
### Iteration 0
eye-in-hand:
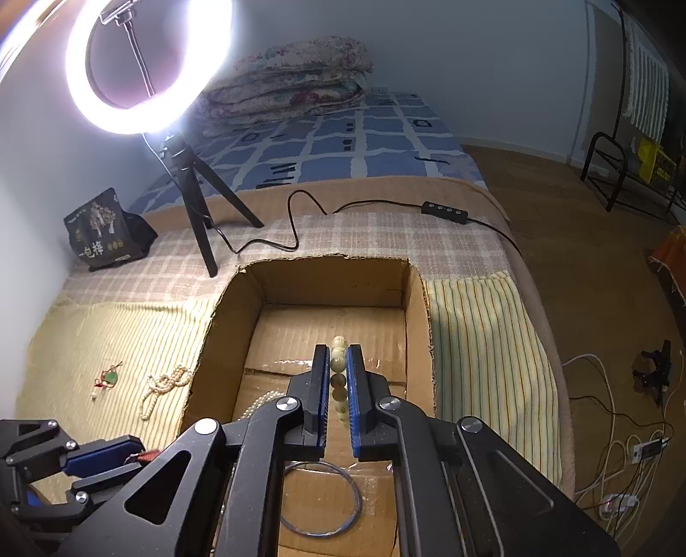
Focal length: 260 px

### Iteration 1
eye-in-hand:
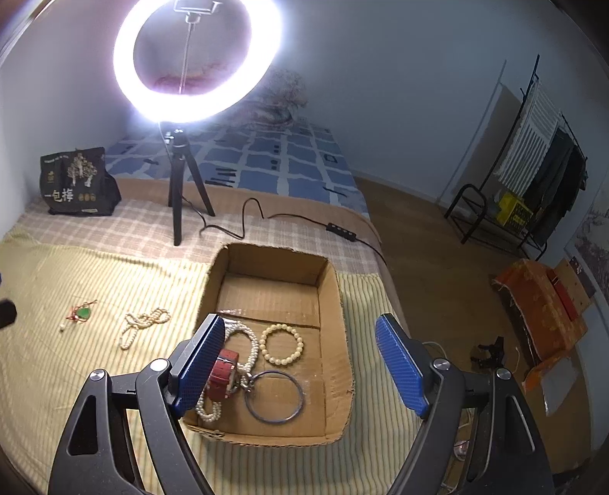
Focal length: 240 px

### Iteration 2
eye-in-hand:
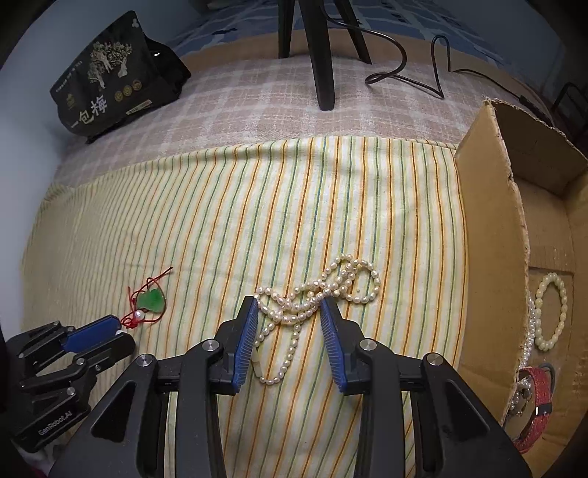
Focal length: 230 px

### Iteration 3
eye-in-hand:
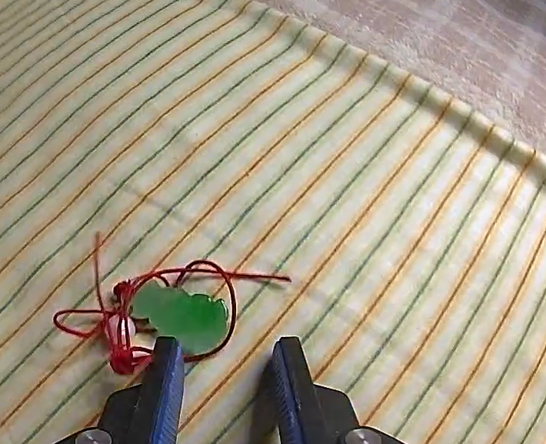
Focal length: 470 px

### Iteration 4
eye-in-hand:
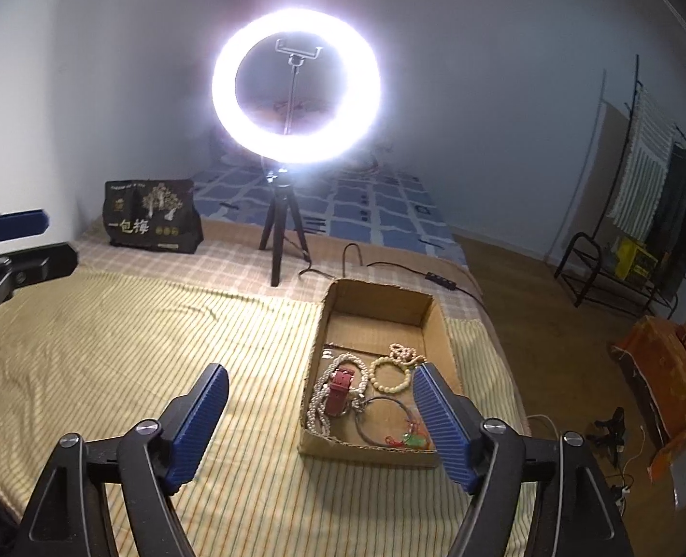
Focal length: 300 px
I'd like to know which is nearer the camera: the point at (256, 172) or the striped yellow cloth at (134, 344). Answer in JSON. {"estimate": "striped yellow cloth at (134, 344)"}
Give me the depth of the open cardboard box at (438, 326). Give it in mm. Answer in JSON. {"estimate_mm": 415}
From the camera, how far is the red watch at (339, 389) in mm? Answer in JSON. {"estimate_mm": 289}
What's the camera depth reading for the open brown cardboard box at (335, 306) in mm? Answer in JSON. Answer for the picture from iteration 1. {"estimate_mm": 310}
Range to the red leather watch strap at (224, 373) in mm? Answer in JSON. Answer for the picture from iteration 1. {"estimate_mm": 200}
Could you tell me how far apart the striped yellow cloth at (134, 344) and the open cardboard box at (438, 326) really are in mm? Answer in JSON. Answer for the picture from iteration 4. {"estimate_mm": 443}
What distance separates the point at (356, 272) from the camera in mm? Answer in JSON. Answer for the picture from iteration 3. {"estimate_mm": 137}
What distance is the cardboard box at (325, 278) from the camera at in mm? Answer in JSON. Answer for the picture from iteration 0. {"estimate_mm": 247}
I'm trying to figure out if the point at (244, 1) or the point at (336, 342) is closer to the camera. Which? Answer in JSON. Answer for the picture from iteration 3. {"estimate": "point at (336, 342)"}
